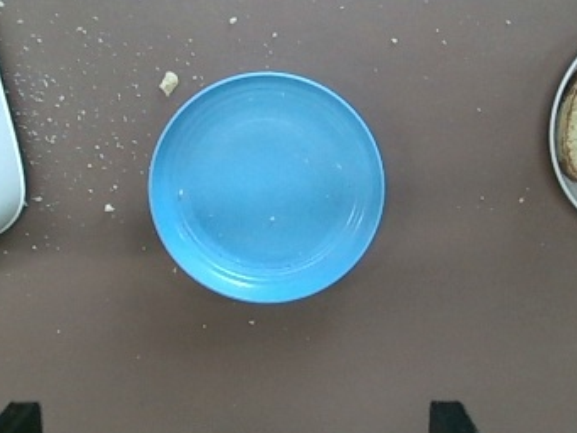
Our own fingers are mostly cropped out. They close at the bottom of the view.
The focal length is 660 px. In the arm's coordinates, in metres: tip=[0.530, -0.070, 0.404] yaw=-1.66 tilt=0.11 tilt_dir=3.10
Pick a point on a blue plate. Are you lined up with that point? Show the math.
Blue plate: pixel (268, 168)
Going straight down, the gripper lands at: (265, 147)
Gap right in the image ~ 0.003 m
Gap up in the image ~ -0.018 m
Image right, in the arm's axes = (cos(yaw), sin(yaw)) = (cos(-1.66), sin(-1.66)) = (-0.089, -0.996)
Image up, in the arm's axes = (-sin(yaw), cos(yaw)) = (0.996, -0.089)
Move = gap right * image right + gap up * image up = 0.003 * (-0.089, -0.996) + (-0.018) * (0.996, -0.089) = (-0.018, -0.001) m
Target = tip + move = (0.530, -0.070) + (-0.018, -0.001) = (0.512, -0.071) m
Distance to move = sqrt((-0.018)**2 + (-0.001)**2) = 0.018 m
Lined up (within 0.02 m)? 0.018 < 0.02, so yes
